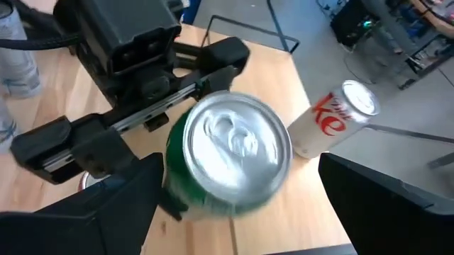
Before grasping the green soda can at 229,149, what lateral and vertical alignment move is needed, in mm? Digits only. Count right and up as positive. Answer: [-9, +8]
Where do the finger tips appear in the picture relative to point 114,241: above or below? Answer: above
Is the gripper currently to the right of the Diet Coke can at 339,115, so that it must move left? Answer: nope
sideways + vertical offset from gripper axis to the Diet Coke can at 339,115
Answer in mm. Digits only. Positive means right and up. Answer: [+128, -32]
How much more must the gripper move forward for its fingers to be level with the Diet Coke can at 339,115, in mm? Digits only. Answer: 172
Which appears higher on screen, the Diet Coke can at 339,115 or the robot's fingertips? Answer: the Diet Coke can at 339,115
